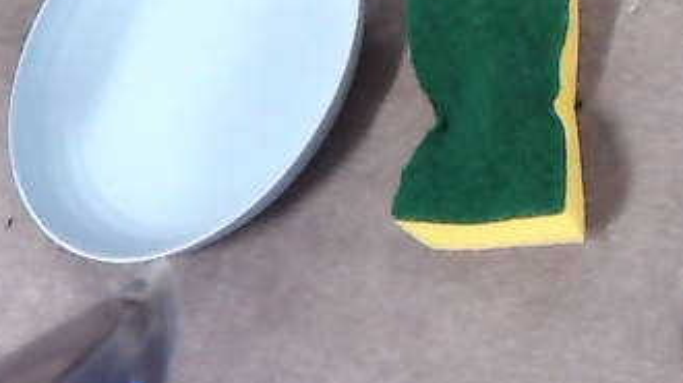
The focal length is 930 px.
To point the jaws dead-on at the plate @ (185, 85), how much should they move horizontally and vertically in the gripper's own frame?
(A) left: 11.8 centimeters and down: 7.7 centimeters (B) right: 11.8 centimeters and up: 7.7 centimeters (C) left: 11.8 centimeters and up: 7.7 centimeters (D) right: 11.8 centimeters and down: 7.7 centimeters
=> A
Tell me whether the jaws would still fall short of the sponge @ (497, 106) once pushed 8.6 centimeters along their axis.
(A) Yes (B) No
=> A
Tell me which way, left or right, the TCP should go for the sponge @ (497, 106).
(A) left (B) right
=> B
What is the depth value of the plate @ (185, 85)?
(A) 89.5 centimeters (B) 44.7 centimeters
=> B
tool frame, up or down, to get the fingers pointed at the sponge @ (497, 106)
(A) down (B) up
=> A
